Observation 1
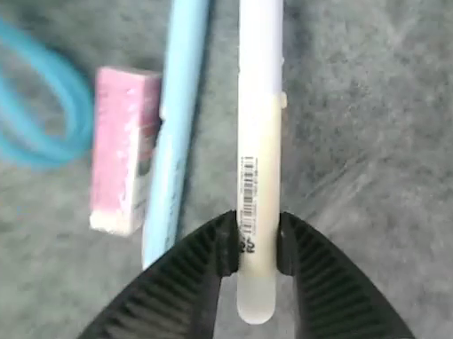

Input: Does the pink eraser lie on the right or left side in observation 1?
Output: left
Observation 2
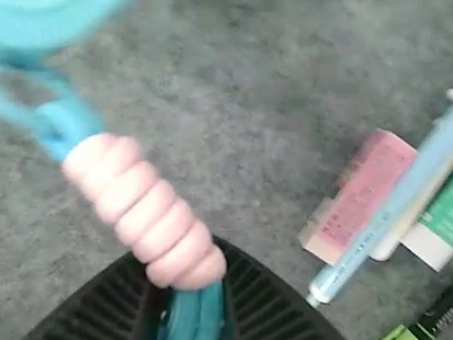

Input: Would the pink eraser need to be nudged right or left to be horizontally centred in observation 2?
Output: left
